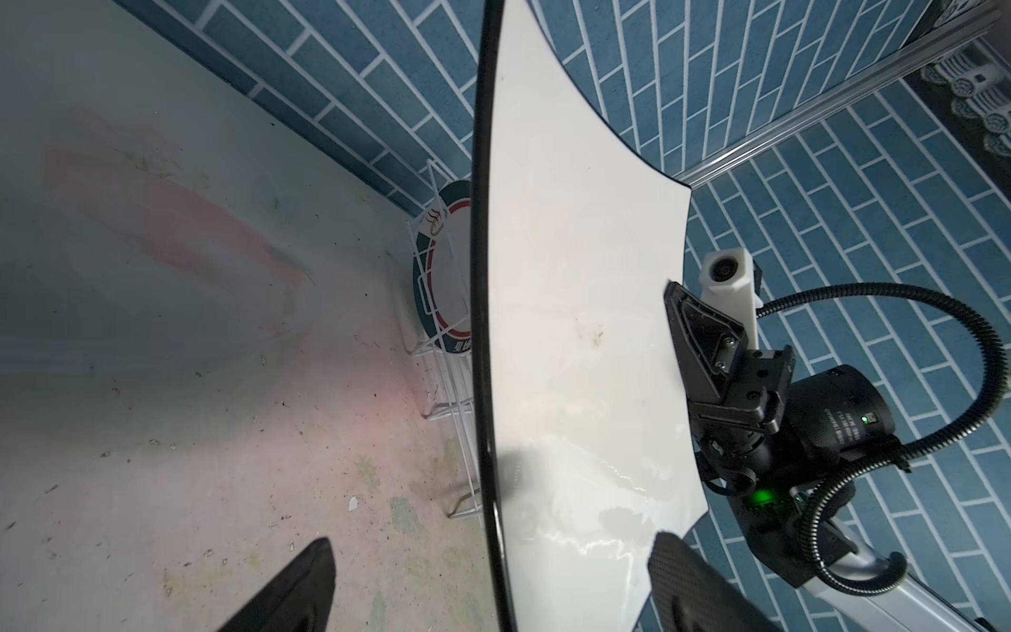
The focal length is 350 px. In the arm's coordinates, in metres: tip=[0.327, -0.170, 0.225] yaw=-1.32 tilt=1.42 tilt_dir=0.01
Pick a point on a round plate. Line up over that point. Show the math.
Round plate: pixel (444, 229)
Spot straight below the gripper: (494, 539)
Gap right in the image ≈ 0.063 m (as if seen from straight overhead; perspective puts the point's pixel left of the landing spot)
Gap up in the image ≈ 0.392 m
Image right, in the arm's axes = (cos(yaw), sin(yaw)) = (cos(-1.32), sin(-1.32)) = (0.248, -0.969)
Image up, in the arm's axes = (-sin(yaw), cos(yaw)) = (0.969, 0.248)
Move = gap right * image right + gap up * image up = 0.063 * (0.248, -0.969) + 0.392 * (0.969, 0.248) = (0.395, 0.036) m
New position = tip + move = (0.327, -0.170) + (0.395, 0.036) = (0.722, -0.134) m
Length of the move = sqrt(0.395^2 + 0.036^2) = 0.397 m
Lined up to begin with (within 0.02 m)? 0.397 >= 0.02, so no
